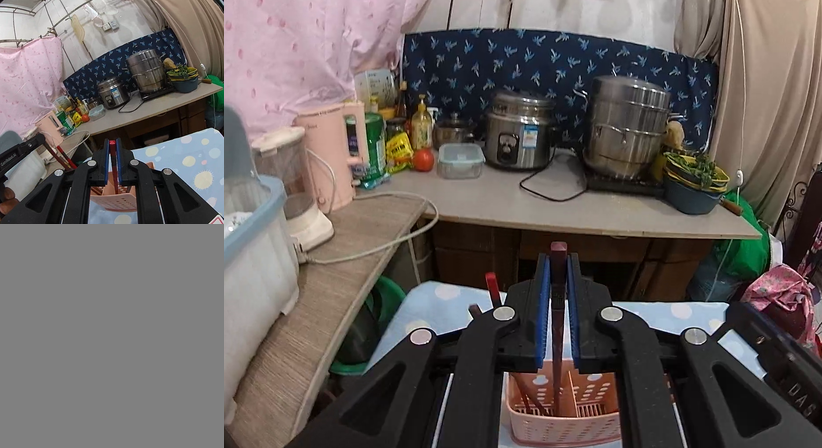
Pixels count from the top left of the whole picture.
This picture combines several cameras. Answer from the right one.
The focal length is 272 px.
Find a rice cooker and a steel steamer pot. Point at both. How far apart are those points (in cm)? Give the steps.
Rice cooker: pixel (520, 142), depth ~ 87.7 cm
Steel steamer pot: pixel (627, 134), depth ~ 80.0 cm
Gap in the image plane ~ 33.9 cm
Depth gap = 87.7 - 80.0 = 7.7 cm
Straight-line distance = sqrt(gap in the image plane**2 + depth gap**2) = sqrt(33.9**2 + 7.7**2) = 34.8 cm
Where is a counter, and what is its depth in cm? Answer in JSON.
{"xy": [601, 208], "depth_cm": 77.6}
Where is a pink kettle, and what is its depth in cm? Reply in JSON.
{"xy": [334, 151], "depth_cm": 46.7}
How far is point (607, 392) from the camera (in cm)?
26.5
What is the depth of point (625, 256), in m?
0.870
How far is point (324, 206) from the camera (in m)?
0.466
